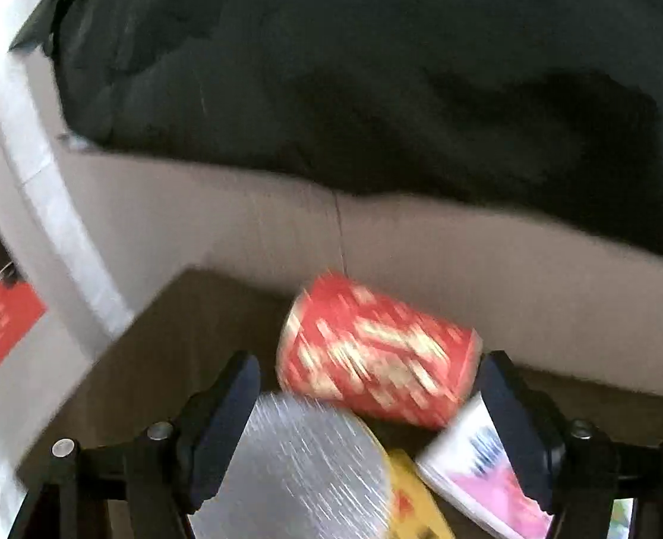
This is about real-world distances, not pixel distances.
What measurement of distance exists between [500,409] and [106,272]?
63.3cm

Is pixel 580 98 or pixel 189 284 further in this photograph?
pixel 189 284

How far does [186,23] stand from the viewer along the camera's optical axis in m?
0.16

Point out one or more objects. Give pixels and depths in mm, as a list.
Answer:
- foil lid (306,486): 155 mm
- red cup (377,362): 167 mm

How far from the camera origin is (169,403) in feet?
0.72

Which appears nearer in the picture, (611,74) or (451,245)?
(611,74)

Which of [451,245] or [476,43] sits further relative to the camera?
[451,245]

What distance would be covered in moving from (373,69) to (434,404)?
0.499ft

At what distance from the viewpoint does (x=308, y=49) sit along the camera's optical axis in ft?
0.46

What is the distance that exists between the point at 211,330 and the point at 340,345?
0.433ft

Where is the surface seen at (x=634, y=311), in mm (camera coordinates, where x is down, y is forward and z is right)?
(25, 149, 164)

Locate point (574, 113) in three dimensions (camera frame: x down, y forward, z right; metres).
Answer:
(-0.056, 0.101, 0.086)

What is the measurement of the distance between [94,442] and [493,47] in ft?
1.03

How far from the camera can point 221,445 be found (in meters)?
0.08

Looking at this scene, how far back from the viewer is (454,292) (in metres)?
0.21

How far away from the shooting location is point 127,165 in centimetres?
32.5

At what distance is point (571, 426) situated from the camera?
0.07 meters

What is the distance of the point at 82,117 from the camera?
0.938 feet
